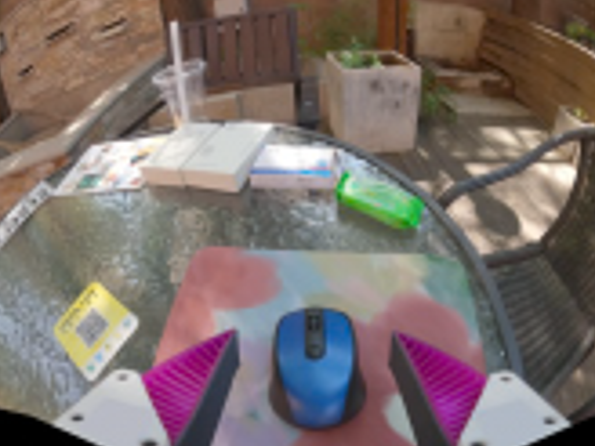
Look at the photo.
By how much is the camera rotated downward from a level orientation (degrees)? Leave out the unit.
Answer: 44
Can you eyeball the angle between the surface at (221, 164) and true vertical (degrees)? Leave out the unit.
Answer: 86
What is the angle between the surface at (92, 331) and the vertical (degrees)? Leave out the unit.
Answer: 90
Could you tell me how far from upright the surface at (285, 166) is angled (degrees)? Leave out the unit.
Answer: 85
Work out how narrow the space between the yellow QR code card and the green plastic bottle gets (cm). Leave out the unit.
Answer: 22.8
